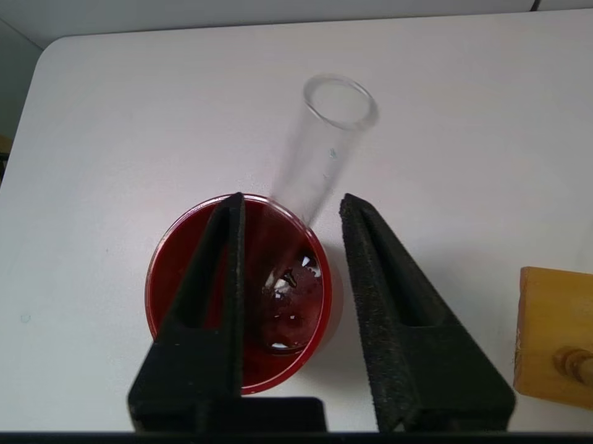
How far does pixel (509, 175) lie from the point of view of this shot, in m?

Close to 0.240 metres.

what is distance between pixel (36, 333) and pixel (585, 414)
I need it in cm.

~34.6 centimetres

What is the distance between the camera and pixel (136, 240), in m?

It's 0.282 metres away.

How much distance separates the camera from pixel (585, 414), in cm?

Approximately 20.8 centimetres.

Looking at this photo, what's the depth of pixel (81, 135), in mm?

Approximately 315 millimetres.

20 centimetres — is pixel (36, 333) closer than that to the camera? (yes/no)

No

